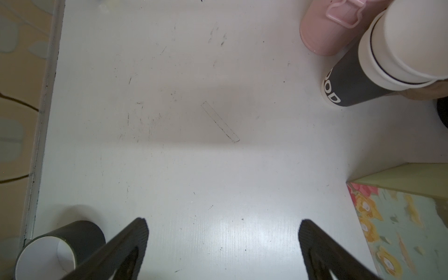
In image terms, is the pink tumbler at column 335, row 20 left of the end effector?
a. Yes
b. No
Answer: b
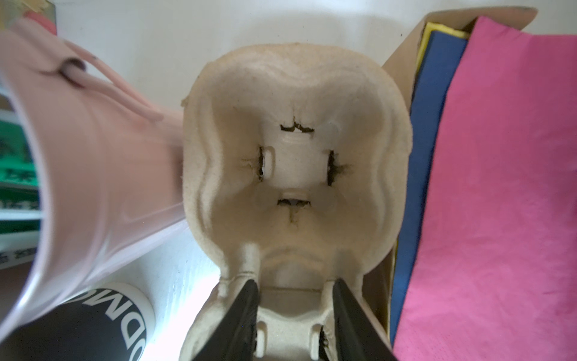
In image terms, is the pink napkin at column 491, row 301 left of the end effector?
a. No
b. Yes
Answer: a
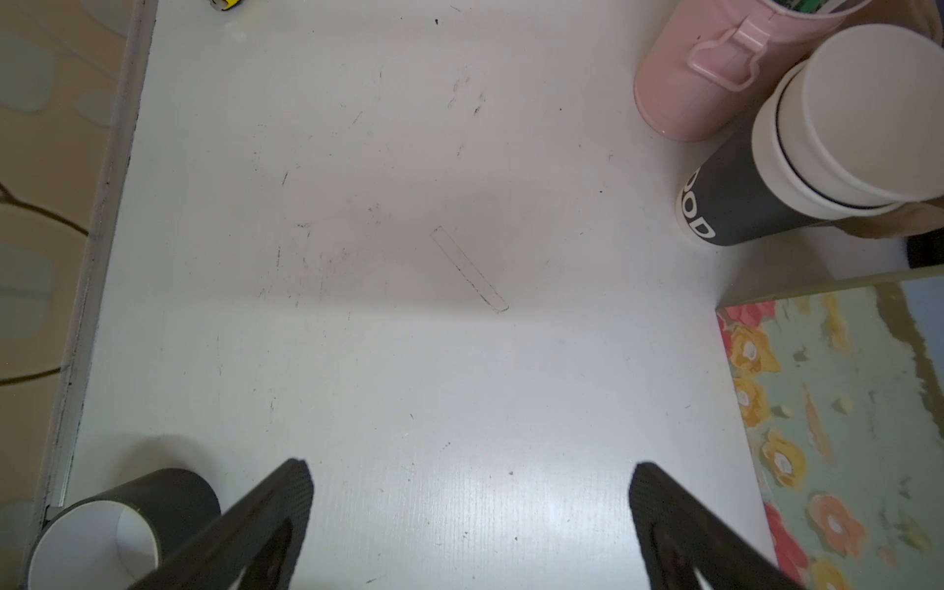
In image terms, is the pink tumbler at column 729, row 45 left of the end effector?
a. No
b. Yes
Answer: a
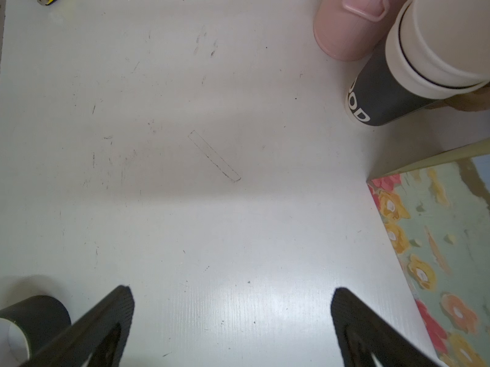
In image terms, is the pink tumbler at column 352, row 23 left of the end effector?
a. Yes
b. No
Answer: b
